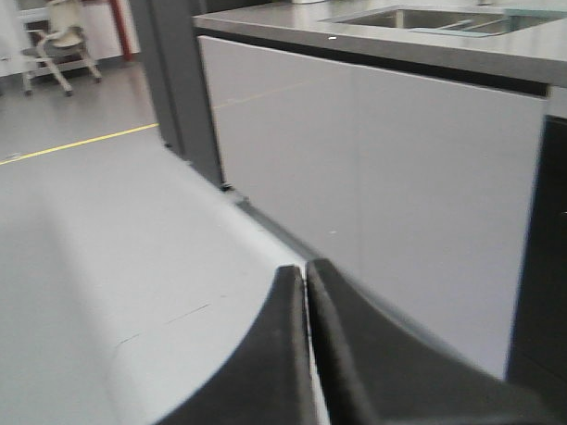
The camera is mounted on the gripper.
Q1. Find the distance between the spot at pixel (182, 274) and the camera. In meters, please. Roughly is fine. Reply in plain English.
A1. About 1.6 meters.

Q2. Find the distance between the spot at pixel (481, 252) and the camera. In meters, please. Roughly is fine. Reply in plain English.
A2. About 1.0 meters.

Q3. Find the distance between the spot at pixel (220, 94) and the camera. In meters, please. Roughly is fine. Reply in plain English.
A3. About 1.8 meters.

